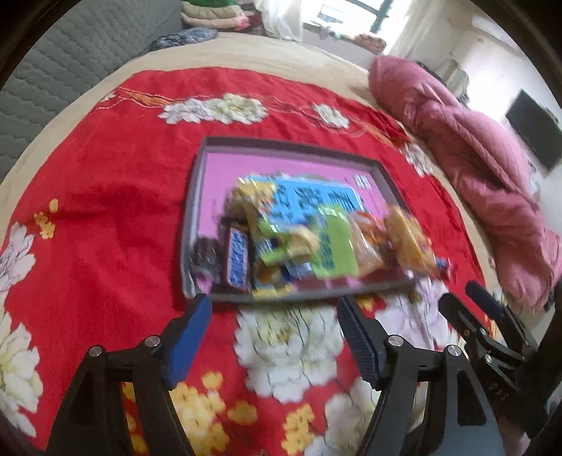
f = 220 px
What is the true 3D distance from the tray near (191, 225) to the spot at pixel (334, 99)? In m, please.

About 0.538 m.

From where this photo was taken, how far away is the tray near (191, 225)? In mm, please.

About 207 mm.

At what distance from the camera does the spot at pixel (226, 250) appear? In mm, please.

About 198 mm.

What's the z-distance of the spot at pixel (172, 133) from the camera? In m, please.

About 0.286 m.

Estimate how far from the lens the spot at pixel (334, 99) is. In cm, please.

About 49.8 cm.

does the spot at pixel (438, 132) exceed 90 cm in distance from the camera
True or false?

False.

